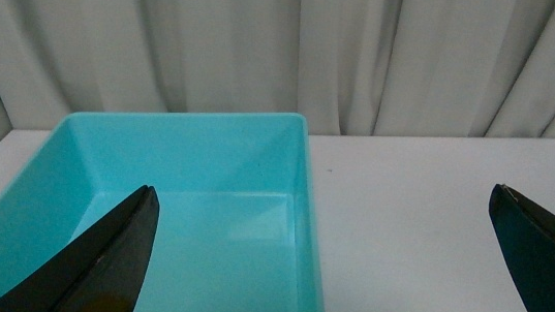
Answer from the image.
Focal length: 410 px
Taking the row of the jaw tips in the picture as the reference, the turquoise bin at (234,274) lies below it.
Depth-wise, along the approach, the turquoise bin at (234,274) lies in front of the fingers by 16.6 centimetres.
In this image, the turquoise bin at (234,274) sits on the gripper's left.
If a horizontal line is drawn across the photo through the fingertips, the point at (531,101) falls above it.
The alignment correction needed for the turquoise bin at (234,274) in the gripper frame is 5.1 centimetres left and 25.0 centimetres down.
